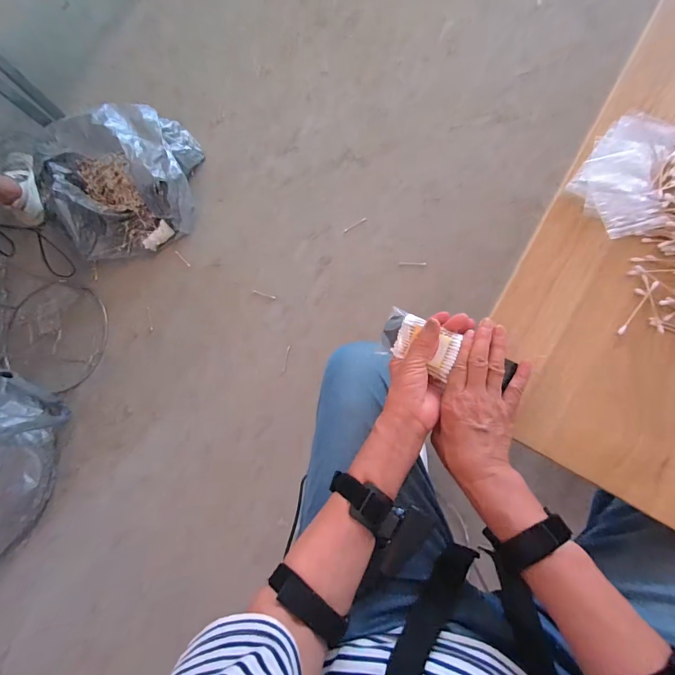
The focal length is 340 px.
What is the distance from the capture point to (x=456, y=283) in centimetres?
91.2

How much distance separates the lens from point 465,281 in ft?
2.96

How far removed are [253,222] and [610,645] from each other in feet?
3.40

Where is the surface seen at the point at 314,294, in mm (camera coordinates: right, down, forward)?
(-65, -124, 973)

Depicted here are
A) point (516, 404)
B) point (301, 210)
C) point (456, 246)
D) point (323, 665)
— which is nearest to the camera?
point (323, 665)

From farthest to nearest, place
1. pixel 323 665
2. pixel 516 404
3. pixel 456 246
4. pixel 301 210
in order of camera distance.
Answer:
pixel 301 210, pixel 456 246, pixel 516 404, pixel 323 665

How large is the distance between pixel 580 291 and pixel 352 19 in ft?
3.92

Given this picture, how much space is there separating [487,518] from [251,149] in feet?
3.62

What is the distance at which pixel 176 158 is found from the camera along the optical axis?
3.264 ft

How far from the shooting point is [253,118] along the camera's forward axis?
41.02 inches

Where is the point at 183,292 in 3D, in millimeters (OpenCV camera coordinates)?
(-456, -132, 1008)

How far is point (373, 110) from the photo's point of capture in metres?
1.02

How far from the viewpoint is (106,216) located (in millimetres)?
1018

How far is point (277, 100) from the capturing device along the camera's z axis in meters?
1.04

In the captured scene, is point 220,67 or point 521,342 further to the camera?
point 220,67

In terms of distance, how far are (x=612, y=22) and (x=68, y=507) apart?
2067 mm

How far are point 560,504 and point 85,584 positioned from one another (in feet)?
4.15

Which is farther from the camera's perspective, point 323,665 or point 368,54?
point 368,54

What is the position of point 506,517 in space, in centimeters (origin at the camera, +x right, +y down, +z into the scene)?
(15.3, 16.2, 30.8)

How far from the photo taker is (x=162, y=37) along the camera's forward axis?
3.610ft

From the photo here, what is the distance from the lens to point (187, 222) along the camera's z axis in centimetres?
99.5

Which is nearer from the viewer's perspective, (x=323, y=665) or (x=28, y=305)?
(x=323, y=665)

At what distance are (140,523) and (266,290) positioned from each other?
767 millimetres
